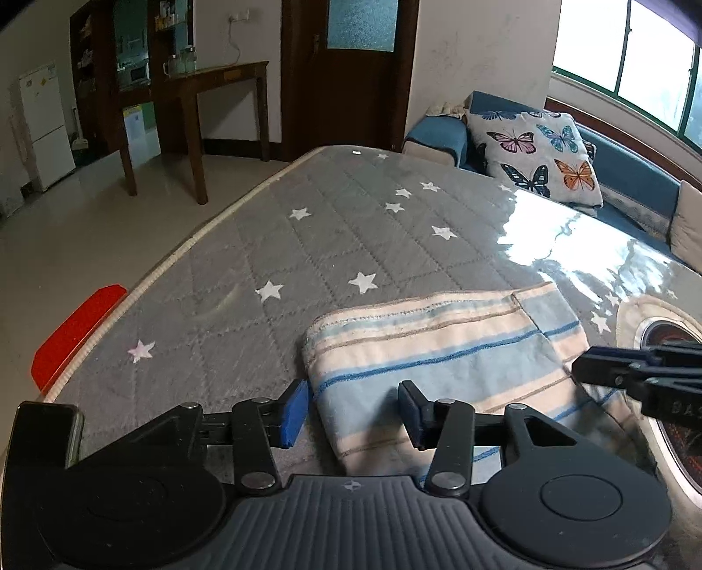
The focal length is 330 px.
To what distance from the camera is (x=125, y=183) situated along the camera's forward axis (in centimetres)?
205.3

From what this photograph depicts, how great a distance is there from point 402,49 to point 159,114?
7.384 ft

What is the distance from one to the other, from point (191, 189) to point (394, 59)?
156.6 centimetres

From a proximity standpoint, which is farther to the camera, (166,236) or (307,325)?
(166,236)

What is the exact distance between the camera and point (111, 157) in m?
2.643

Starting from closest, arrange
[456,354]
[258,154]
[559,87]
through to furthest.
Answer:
[456,354] < [559,87] < [258,154]

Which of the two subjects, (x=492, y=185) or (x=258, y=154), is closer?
(x=492, y=185)

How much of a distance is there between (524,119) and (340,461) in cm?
162.9

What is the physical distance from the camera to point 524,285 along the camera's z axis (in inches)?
11.18

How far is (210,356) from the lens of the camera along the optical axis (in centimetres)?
20.9

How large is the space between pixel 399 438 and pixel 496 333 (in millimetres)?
100

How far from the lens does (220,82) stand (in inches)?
55.72

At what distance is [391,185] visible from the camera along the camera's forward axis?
41.0 cm

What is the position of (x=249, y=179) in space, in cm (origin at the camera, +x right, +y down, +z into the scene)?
(-70.0, -86.1, 200.1)

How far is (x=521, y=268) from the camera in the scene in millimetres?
303

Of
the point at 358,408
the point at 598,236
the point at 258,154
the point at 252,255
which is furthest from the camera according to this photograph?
the point at 258,154

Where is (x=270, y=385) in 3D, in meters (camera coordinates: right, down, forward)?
(-0.052, 0.049, 0.198)

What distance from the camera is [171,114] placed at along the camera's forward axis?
2194 mm

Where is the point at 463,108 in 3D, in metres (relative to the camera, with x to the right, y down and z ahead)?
(0.573, -1.045, 1.409)

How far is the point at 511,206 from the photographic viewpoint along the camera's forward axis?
405mm

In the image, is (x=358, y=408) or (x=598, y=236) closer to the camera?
(x=358, y=408)

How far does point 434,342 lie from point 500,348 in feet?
0.150

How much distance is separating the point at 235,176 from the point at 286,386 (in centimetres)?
221.9
